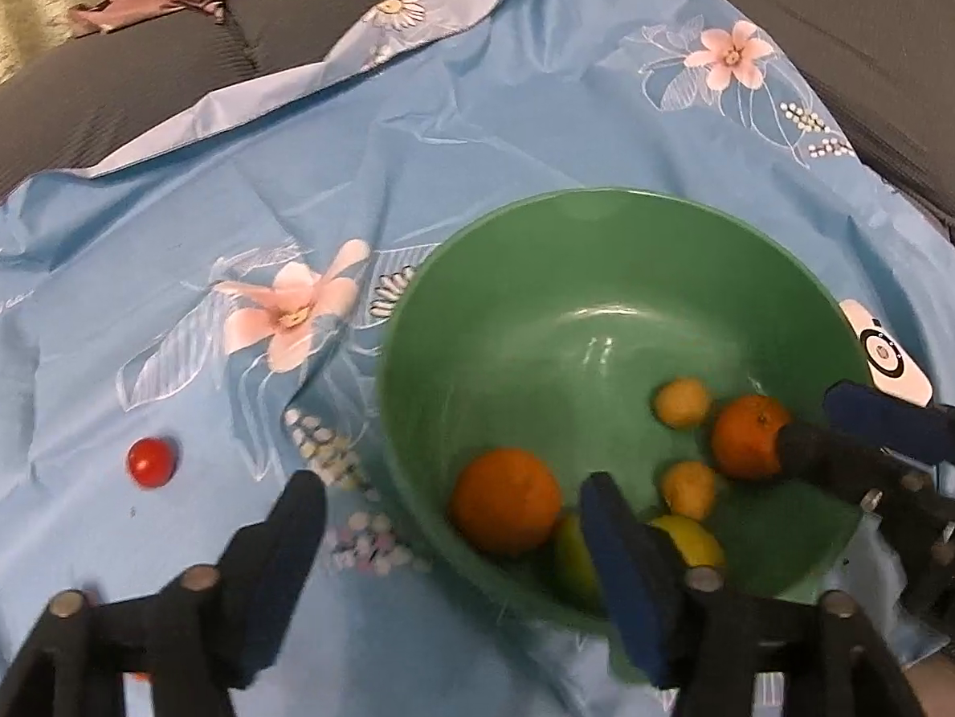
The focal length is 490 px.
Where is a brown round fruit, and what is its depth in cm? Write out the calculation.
Location: (504, 506)
Edges: (478, 457), (533, 548)
Apparent span = sqrt((533 - 478)^2 + (548 - 457)^2) = 106 px
Actual span ≈ 4.3 cm
Distance = focal length * actual span / apparent span = 490 * 4.3 / 106 = 19.9 cm
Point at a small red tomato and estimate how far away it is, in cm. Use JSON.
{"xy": [151, 460], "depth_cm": 22.6}
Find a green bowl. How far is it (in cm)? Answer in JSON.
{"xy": [539, 333], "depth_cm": 25.7}
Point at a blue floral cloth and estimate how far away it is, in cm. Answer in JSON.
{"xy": [209, 297], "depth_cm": 27.2}
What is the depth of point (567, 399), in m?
0.243
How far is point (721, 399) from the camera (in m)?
0.231
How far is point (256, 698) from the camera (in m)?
0.169
